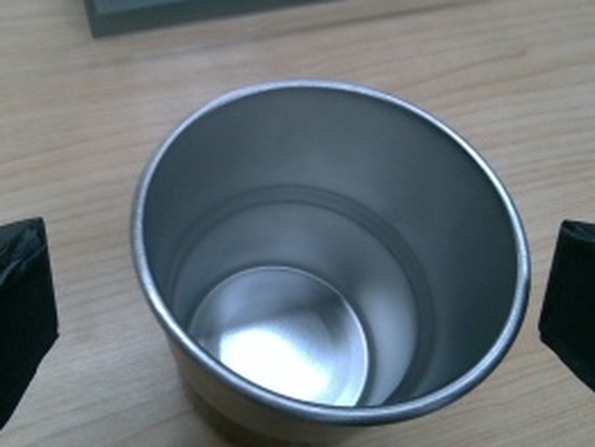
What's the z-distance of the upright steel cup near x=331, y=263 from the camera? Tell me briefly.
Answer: The camera is 0.172 meters from the upright steel cup near x=331, y=263.
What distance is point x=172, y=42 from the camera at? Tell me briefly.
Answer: It's roughly 0.243 meters from the lens.
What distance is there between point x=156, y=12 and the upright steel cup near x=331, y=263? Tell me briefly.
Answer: The distance is about 0.159 meters.
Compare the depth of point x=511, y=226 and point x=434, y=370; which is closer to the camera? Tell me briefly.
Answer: Looks like point x=511, y=226.
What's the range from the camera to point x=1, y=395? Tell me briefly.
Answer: 0.069 meters or so.
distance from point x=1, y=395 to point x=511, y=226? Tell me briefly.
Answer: That's roughly 0.093 meters.
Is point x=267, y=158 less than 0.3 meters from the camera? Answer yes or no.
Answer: yes
